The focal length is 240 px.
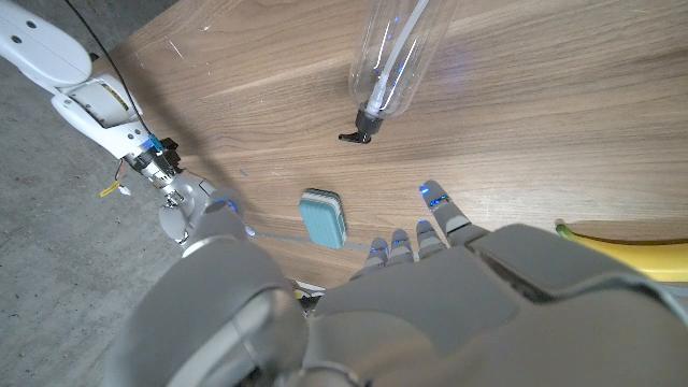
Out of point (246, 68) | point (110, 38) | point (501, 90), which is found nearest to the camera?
point (501, 90)

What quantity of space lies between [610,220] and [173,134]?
0.766m

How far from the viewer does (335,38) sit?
0.268 meters

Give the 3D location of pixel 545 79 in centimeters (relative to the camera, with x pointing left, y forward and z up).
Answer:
(-18.6, 22.1, 10.8)

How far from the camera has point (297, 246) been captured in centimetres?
68.6

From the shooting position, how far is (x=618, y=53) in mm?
193

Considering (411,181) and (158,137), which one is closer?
(411,181)

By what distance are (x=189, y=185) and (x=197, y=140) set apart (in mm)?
102

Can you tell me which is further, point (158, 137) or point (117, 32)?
point (117, 32)

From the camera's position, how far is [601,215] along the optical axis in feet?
0.941

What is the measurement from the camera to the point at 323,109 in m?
0.337

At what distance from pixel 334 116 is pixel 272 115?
11.3cm

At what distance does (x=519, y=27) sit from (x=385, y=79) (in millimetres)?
117

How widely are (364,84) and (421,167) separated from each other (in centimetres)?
13.6

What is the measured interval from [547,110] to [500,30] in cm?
8.8

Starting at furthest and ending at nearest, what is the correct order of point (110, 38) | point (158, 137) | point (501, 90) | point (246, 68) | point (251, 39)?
point (110, 38) → point (158, 137) → point (246, 68) → point (251, 39) → point (501, 90)

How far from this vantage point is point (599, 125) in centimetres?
22.9

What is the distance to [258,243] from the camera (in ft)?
2.586

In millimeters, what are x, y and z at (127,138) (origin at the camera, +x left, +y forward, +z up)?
(355, 389, 101)

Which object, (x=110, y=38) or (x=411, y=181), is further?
(x=110, y=38)

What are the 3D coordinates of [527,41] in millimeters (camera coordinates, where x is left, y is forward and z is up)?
(-160, 209, 132)

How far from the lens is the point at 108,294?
72.3 cm

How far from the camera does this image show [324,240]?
0.500 m
